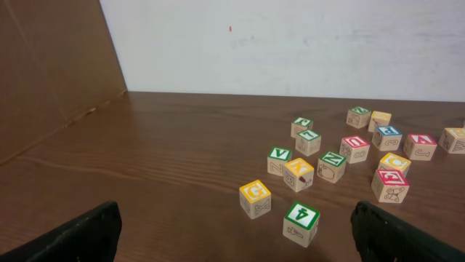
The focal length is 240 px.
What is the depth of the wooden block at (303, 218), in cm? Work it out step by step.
Real size: about 4.1 cm
Edges: (292, 239), (310, 207)
Apparent size = sqrt((310 - 292)^2 + (239 - 207)^2) = 37 px
Depth = focal length * real size / apparent size = 240 * 4.1 / 37 = 26.6 cm
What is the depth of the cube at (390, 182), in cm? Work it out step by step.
Real size: about 4.1 cm
Edges: (390, 169), (390, 202)
Apparent size = 202 - 169 = 33 px
Depth = focal length * real size / apparent size = 240 * 4.1 / 33 = 29.8 cm
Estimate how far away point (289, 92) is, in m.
0.604
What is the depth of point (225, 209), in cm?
30.9
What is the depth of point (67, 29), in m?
0.540
